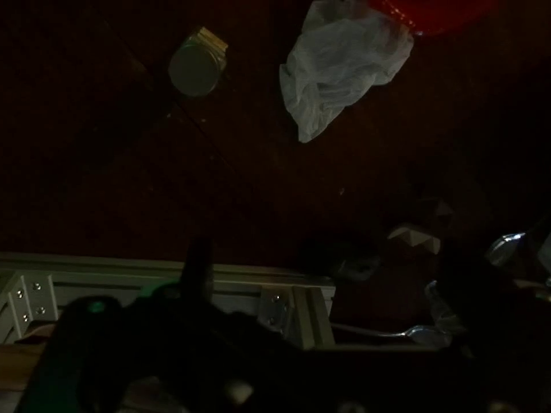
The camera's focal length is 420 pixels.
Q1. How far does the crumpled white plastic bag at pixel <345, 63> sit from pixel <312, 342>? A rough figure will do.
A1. 12 in.

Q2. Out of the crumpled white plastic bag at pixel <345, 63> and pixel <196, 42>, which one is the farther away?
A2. The crumpled white plastic bag at pixel <345, 63>.

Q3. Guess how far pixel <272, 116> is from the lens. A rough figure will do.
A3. 19 in.

